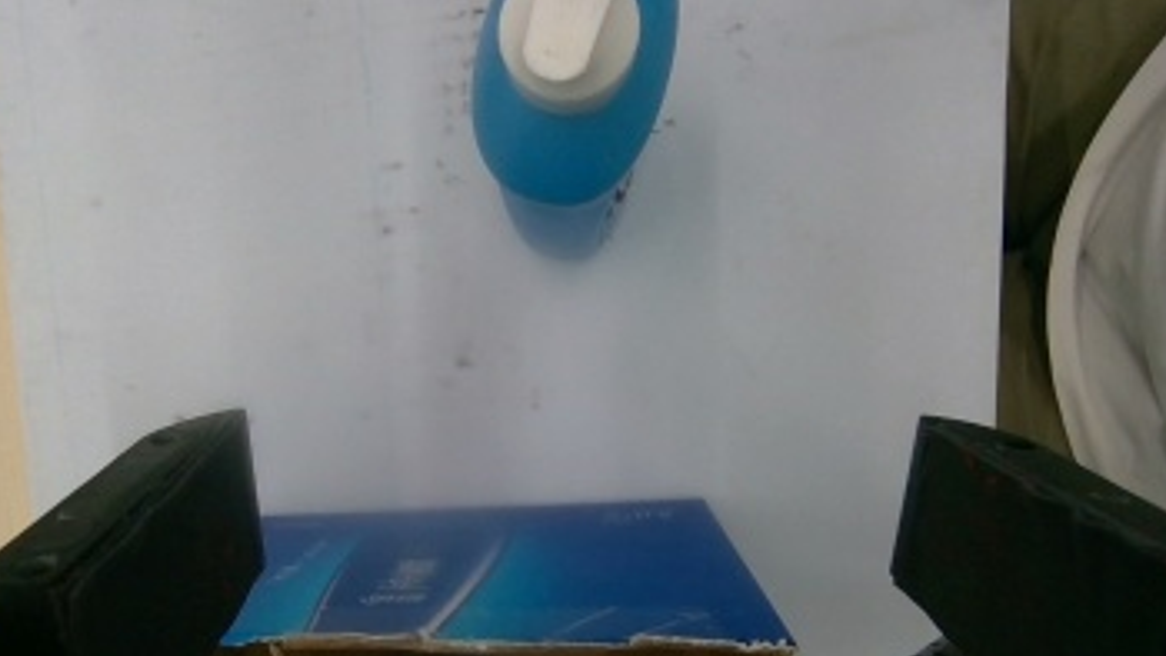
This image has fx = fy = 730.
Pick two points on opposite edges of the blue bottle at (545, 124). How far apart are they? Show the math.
Actual size ≈ 5.3 cm
Endpoints: (474, 124), (651, 124)
Apparent size = 651 − 474 = 177 px
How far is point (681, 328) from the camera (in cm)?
37.4
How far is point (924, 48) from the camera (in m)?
0.36
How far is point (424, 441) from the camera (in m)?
0.39
